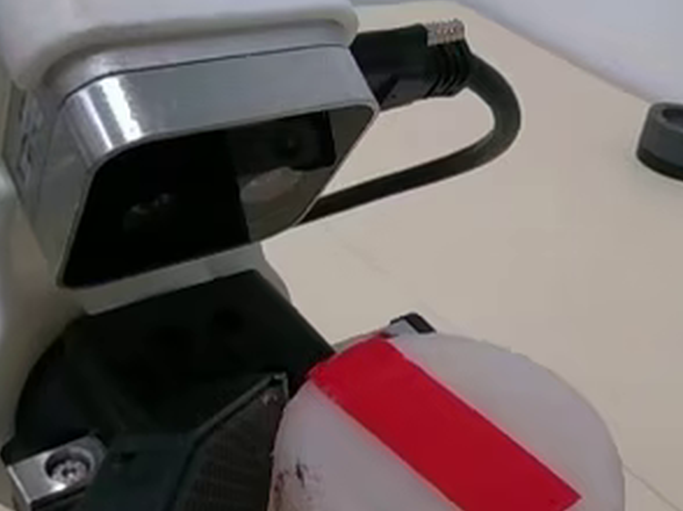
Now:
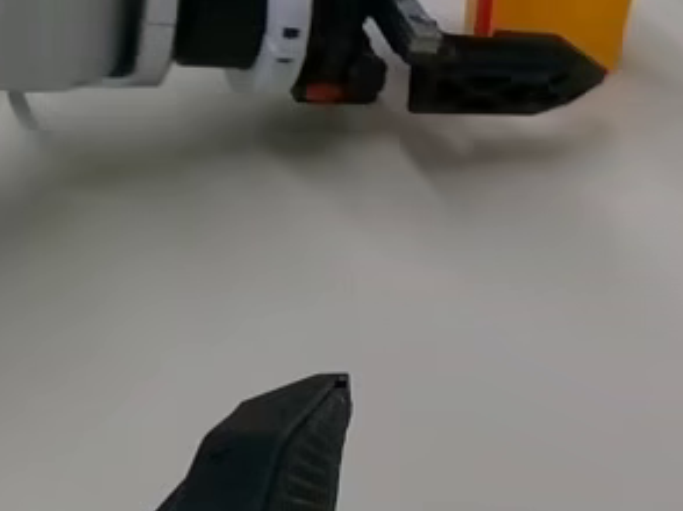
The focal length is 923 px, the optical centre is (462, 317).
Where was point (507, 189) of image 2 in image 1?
hidden
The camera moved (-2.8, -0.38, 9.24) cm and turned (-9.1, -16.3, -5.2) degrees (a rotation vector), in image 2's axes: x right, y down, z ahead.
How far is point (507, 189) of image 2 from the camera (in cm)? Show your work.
Same point in image 1: hidden, so can't triangulate
Depth by eye ≈ 30.5 cm
